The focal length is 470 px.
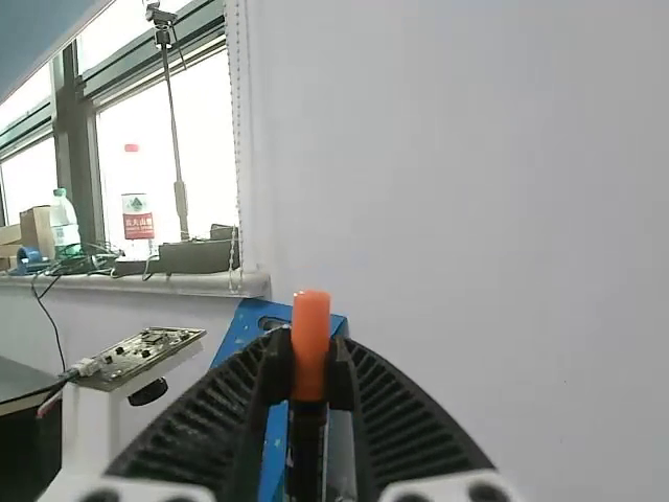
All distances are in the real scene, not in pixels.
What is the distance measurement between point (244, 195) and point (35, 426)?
0.79 m

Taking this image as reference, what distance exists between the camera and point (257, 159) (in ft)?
2.16

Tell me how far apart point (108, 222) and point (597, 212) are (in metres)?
1.28

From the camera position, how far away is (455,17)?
0.47 m

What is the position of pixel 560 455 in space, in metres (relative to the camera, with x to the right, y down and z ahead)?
(0.197, 0.186, 0.431)

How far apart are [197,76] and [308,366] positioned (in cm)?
98.3

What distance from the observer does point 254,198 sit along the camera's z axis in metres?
0.66

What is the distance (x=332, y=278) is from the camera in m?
0.58

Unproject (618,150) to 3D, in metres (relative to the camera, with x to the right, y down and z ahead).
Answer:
(0.227, -0.084, 0.391)

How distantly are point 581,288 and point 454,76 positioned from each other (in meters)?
0.24

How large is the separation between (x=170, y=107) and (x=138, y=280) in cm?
42.2

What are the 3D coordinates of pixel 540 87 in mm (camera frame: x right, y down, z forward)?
(177, -148, 426)

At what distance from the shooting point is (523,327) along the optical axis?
17.52 inches

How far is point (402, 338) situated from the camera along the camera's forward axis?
1.720ft

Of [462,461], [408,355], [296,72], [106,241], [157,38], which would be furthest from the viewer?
[106,241]

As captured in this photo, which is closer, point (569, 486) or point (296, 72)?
point (569, 486)

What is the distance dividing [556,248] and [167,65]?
905 mm

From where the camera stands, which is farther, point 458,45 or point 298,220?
point 298,220

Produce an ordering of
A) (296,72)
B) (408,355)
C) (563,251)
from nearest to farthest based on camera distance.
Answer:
1. (563,251)
2. (408,355)
3. (296,72)

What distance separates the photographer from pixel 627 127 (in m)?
0.39

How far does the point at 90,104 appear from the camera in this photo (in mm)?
1370

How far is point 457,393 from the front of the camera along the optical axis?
48.9 centimetres

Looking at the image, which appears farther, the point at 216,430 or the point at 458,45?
the point at 458,45
